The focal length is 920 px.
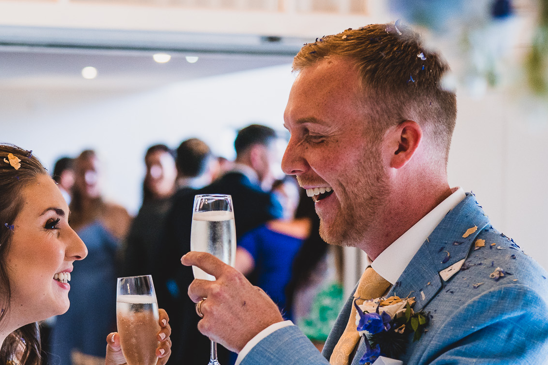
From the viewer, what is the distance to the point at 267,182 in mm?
6118

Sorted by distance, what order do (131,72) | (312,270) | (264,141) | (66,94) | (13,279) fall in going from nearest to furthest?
(13,279)
(312,270)
(264,141)
(131,72)
(66,94)

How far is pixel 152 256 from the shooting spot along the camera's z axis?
5.30 m

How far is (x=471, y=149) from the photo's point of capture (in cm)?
357

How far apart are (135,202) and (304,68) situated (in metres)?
8.95

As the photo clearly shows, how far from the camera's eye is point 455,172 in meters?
3.56

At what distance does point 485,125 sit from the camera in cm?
355

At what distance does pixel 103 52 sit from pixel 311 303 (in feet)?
6.36

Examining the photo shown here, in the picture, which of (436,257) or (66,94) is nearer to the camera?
(436,257)

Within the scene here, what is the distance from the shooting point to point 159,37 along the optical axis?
335 centimetres

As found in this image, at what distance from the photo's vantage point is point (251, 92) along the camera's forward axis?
10.7 m

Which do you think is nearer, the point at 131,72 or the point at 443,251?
the point at 443,251

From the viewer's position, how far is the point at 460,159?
11.7 feet

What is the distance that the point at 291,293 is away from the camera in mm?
4967

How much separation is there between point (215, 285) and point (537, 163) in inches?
87.3

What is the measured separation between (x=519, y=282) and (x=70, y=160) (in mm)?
6075

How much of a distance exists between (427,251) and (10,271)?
87cm

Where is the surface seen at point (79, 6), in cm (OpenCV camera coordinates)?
(-67, -61, 317)

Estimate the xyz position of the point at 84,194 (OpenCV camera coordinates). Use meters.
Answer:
(-1.39, 0.08, 6.66)

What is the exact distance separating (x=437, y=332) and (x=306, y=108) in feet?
1.67

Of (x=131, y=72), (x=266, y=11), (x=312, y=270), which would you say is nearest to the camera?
(x=266, y=11)

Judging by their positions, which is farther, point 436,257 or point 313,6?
point 313,6

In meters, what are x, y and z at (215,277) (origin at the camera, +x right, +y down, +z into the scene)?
(-0.10, 0.17, 1.63)
